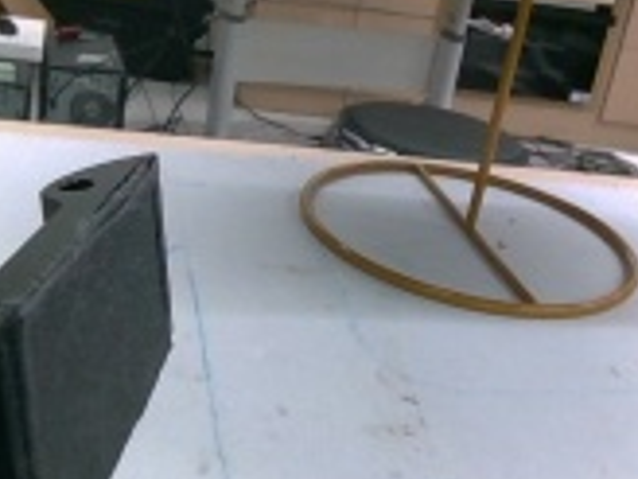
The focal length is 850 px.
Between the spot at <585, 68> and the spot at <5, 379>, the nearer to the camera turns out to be the spot at <5, 379>.
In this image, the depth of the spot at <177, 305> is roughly 29.6 cm.
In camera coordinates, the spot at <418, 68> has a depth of 216.8 cm.
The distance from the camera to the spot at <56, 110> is 166.8 cm.
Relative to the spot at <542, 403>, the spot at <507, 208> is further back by 16.0 cm.
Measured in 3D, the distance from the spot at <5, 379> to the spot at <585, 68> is 317.9 cm.
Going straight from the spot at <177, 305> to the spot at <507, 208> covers 20.5 cm.
